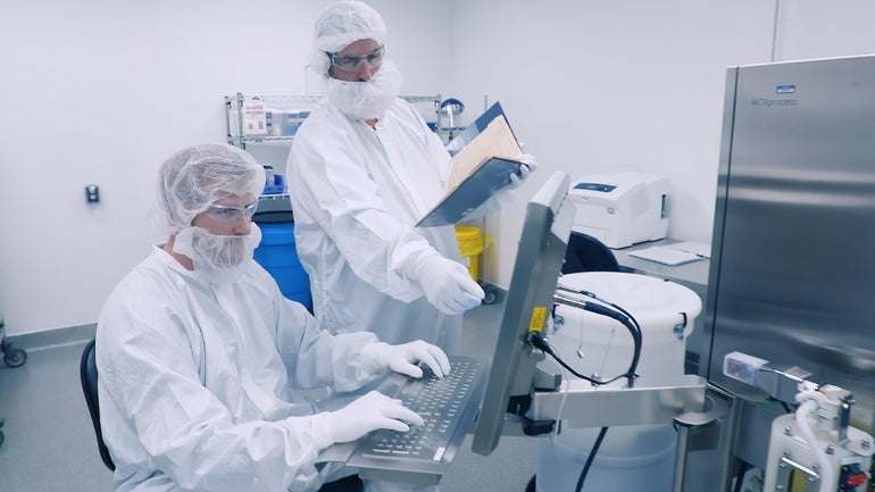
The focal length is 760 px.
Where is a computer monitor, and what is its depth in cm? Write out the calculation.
Pixel: (526, 309)
Opposite edges: (488, 452), (563, 173)
Size in the image = √((563 - 488)² + (452 - 173)²) = 289 px
Physical size ≈ 39.9 cm
Distance from the camera = focal length × physical size / size in the image = 760 × 39.9 / 289 = 104.9 cm
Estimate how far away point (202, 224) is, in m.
1.557
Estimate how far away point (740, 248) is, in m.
1.389
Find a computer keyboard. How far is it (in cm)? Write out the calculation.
Pixel: (432, 411)
Opposite edges: (385, 457), (477, 360)
Size in the image = √((477 - 385)² + (457 - 360)²) = 134 px
Physical size ≈ 24.8 cm
Distance from the camera = focal length × physical size / size in the image = 760 × 24.8 / 134 = 140.7 cm
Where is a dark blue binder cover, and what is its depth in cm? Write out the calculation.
Pixel: (475, 180)
Opposite edges: (448, 224), (503, 111)
Size in the image = √((503 - 448)² + (224 - 111)²) = 126 px
Physical size ≈ 29.0 cm
Distance from the camera = focal length × physical size / size in the image = 760 × 29.0 / 126 = 174.9 cm
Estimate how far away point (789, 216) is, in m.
1.306
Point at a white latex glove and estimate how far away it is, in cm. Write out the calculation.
Pixel: (361, 419)
Opposite edges: (313, 431), (414, 411)
Size in the image = √((414 - 313)² + (431 - 411)²) = 103 px
Physical size ≈ 18.3 cm
Distance from the camera = focal length × physical size / size in the image = 760 × 18.3 / 103 = 135.0 cm
